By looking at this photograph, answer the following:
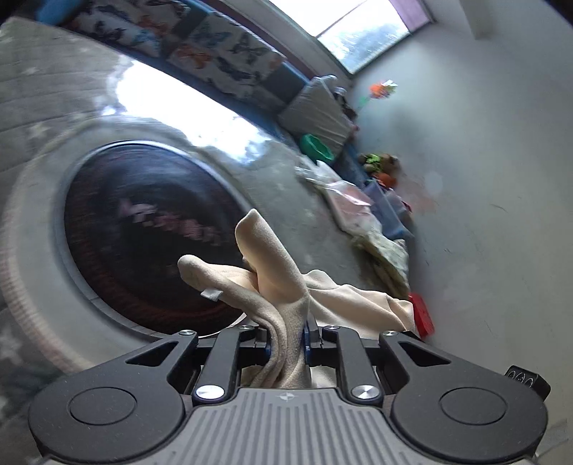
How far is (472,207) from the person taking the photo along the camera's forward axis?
1.475 meters

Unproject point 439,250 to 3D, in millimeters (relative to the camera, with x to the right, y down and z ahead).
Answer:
(1020, -8, 1601)

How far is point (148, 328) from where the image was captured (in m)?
0.173

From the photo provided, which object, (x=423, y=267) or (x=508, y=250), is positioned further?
(x=423, y=267)

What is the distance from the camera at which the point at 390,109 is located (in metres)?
2.098

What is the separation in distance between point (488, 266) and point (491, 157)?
0.787m

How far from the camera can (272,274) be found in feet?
0.460

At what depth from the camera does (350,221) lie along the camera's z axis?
0.532m

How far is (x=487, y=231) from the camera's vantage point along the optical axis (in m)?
1.375

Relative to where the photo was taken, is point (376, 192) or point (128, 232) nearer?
point (128, 232)

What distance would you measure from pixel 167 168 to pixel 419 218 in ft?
6.013

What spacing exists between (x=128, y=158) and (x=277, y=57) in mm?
1671

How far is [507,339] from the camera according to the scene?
1.134 m

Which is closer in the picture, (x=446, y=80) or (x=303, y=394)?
(x=303, y=394)

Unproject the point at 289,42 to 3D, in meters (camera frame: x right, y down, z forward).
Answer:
(0.009, -1.948, 1.921)

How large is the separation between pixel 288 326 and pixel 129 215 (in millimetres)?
180

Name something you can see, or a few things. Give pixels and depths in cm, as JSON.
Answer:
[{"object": "cream garment", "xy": [272, 272], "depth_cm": 14.0}]

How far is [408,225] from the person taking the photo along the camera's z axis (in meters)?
1.744
